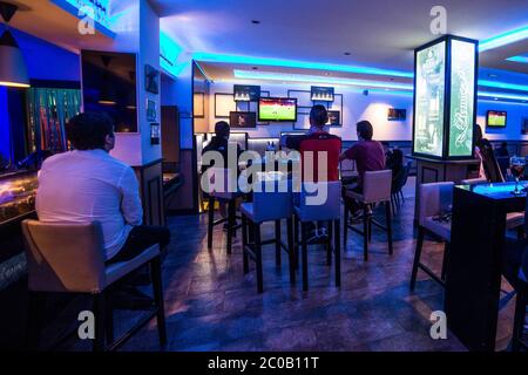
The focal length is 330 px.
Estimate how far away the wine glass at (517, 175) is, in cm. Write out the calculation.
Endpoints: (519, 156), (518, 193)
Actual size ≈ 23.7 cm
Apparent size = √((519 - 518)² + (193 - 156)²) = 37 px
Distance = focal length × actual size / apparent size = 330 × 23.7 / 37 = 211.4 cm
